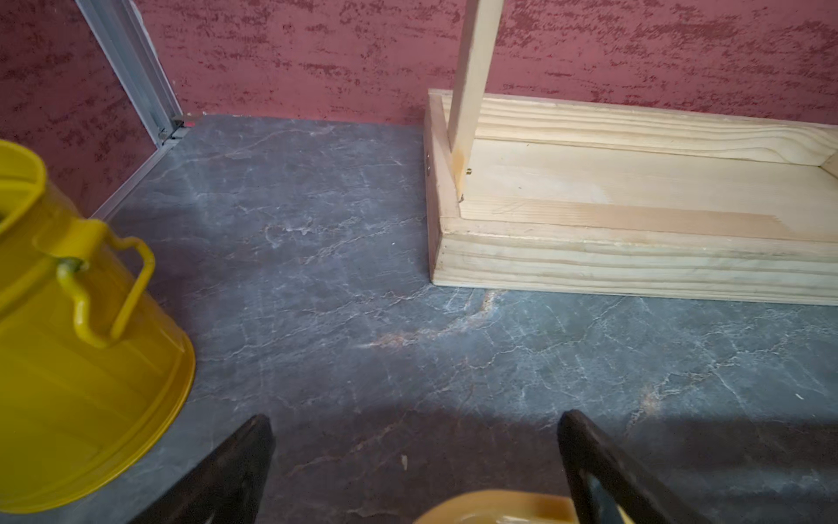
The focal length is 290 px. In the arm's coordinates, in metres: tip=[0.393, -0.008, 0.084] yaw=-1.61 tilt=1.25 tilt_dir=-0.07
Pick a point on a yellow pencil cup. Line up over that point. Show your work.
Yellow pencil cup: at (97, 357)
Where the gripper would land: (404, 477)
Offset right in the image ≈ -0.123 m
Offset up in the image ≈ 0.023 m
Image right, in the arm's axes = (cos(yaw), sin(yaw)) = (cos(-1.61), sin(-1.61)) = (-0.039, -0.999)
Image up, in the arm's axes = (-sin(yaw), cos(yaw)) = (0.999, -0.039)
Move = offset right × image right + offset up × image up = -0.123 × (-0.039, -0.999) + 0.023 × (0.999, -0.039) = (0.028, 0.122) m
Target = tip + move = (0.393, -0.008) + (0.028, 0.122) = (0.421, 0.114) m
Length of the move = √(0.028² + 0.122²) = 0.125 m
Already lined up (within 0.02 m)? 0.125 ≥ 0.02, so no
